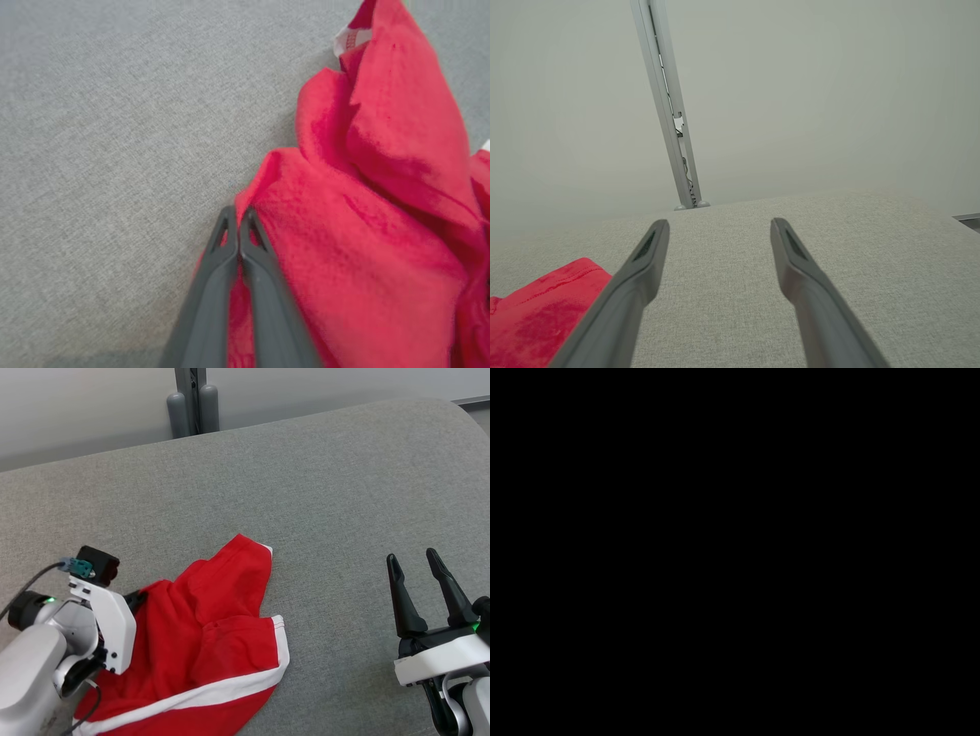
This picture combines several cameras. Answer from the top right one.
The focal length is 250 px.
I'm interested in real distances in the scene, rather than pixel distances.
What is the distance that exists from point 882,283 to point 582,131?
0.710 meters

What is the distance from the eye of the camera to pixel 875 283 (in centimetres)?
24.4

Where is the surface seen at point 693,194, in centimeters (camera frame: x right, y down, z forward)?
(-12.5, 3.2, 75.0)

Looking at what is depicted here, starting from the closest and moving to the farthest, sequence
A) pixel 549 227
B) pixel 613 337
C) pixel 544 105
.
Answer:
pixel 613 337
pixel 544 105
pixel 549 227

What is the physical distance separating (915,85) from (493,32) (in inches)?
40.31

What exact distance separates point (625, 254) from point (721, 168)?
43.5 cm

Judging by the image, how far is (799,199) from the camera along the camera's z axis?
1.455 ft

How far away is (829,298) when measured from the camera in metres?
0.070

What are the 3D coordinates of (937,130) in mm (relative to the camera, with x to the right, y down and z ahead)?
(550, -144, 720)

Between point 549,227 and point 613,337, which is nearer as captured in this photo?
point 613,337

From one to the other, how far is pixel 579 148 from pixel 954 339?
775 mm

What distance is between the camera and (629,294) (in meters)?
0.069

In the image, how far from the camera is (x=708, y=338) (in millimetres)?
201

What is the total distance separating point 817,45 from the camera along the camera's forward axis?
0.631 metres

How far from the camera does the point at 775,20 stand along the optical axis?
607mm

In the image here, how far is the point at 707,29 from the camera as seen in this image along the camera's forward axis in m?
0.602

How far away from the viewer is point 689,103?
655mm

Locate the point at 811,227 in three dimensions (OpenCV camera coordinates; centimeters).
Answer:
(10.3, 5.9, 34.7)

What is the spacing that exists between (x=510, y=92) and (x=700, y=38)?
1.588 feet

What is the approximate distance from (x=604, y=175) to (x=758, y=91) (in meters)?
0.473

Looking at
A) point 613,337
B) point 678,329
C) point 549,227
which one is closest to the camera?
point 613,337

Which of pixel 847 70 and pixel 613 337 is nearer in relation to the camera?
pixel 613 337

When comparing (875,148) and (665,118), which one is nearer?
(665,118)
